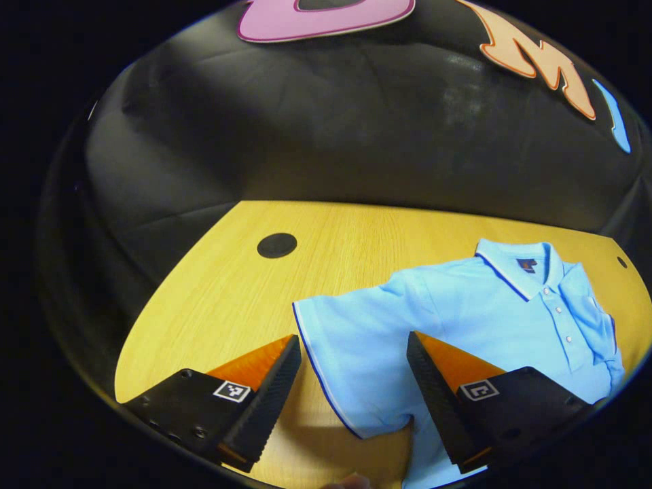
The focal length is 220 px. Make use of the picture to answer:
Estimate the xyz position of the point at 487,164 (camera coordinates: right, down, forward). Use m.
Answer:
(0.244, -0.146, 0.244)

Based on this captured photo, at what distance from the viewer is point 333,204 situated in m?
0.36

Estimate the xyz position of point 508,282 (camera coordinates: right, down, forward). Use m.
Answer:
(0.215, 0.051, 0.187)

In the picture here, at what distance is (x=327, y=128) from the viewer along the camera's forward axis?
264mm

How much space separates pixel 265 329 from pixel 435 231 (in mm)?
259

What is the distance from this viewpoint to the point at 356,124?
0.830 feet

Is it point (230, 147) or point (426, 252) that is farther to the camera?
point (230, 147)

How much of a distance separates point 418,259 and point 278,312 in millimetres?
166

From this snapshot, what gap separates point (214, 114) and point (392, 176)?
0.31m

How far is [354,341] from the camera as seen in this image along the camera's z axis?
0.15 meters

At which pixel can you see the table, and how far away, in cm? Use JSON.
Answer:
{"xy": [220, 299], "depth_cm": 19.7}

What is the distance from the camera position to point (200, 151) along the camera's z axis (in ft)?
0.99

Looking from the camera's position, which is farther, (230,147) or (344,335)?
(230,147)

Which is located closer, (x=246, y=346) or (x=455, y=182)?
(x=246, y=346)

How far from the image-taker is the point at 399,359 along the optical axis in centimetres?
13.6

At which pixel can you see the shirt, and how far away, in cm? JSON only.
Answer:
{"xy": [464, 319], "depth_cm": 15.5}

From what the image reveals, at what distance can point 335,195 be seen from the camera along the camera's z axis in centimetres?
34.8

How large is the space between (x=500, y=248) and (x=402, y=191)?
18.3 cm

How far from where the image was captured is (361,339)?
156mm
